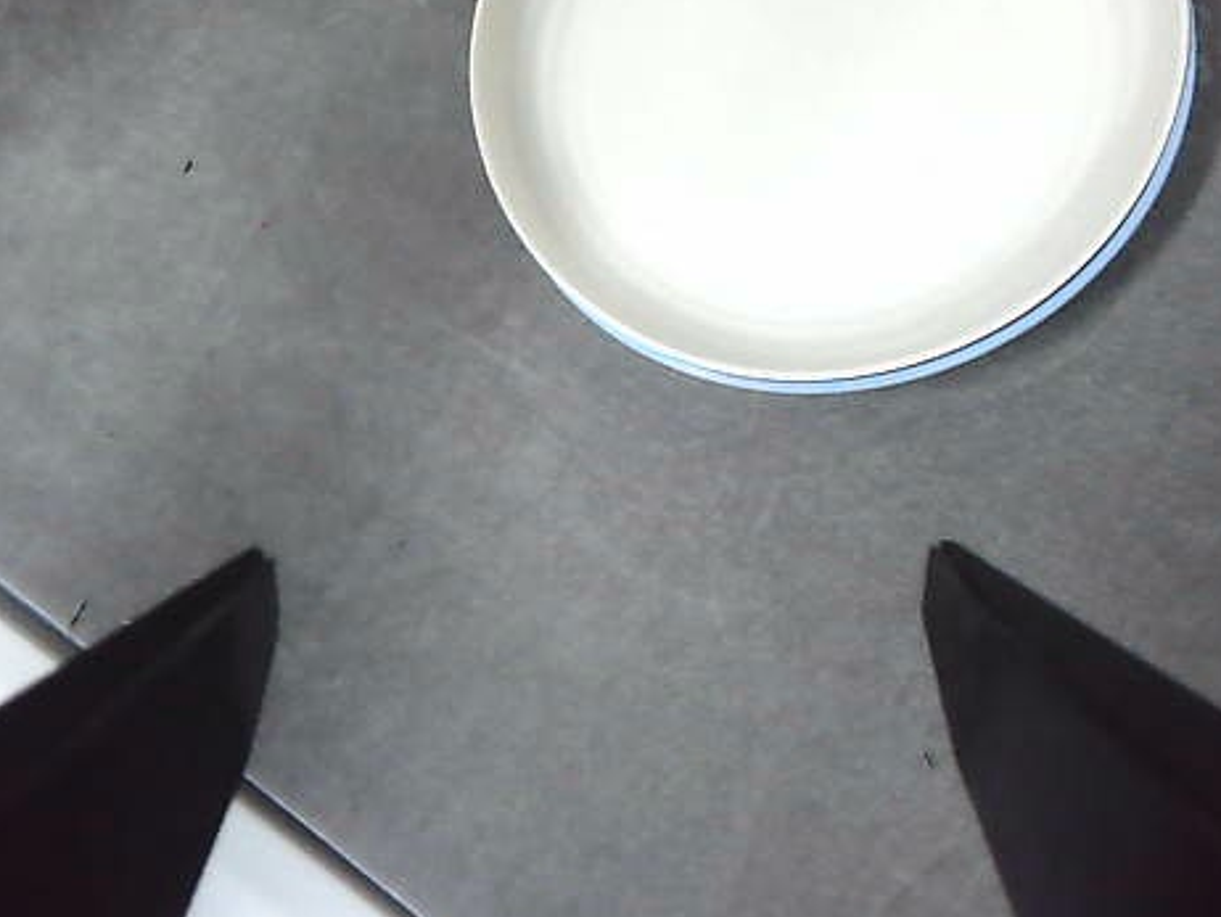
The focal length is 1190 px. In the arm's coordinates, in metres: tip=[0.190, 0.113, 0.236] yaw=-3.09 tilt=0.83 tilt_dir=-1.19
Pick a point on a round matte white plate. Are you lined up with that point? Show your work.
Round matte white plate: pixel (833, 59)
Where the gripper would land if lowered straight down: (871, 721)
Gap right in the image ≈ 0.007 m (measured in the arm's xy plane; from this camera angle, the point appears left of the landing spot)
Gap up in the image ≈ 0.190 m
Image right, in the arm's axes = (cos(yaw), sin(yaw)) = (cos(-3.09), sin(-3.09)) = (-0.999, -0.052)
Image up, in the arm's axes = (-sin(yaw), cos(yaw)) = (0.052, -0.999)
Move = gap right · image right + gap up · image up = 0.007 · (-0.999, -0.052) + 0.190 · (0.052, -0.999) = (0.003, -0.190) m
Goal = tip + move = (0.190, 0.113) + (0.003, -0.190) = (0.193, -0.077) m
Distance to move = √(0.003² + (-0.190)²) = 0.190 m
Lined up (within 0.02 m)? 0.190 ≥ 0.02, so no
